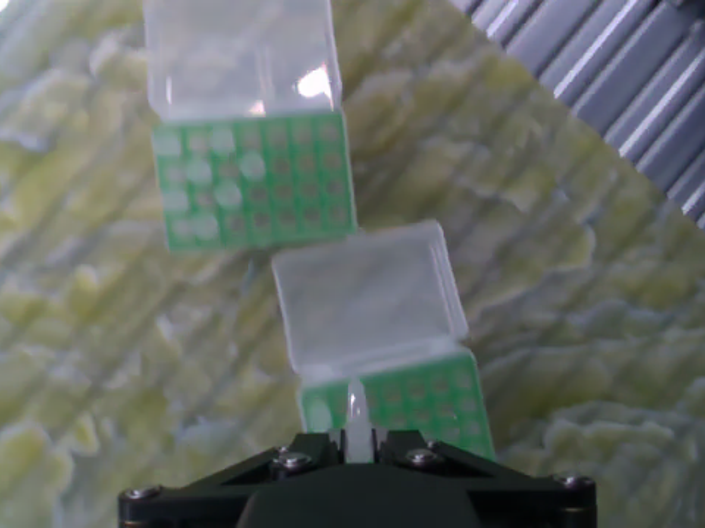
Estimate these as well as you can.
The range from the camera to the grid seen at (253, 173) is 42.4 cm.
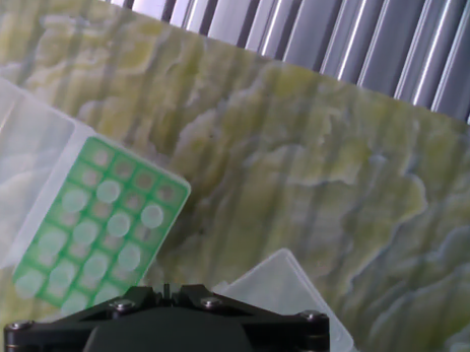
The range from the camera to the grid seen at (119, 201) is 32.8 cm.
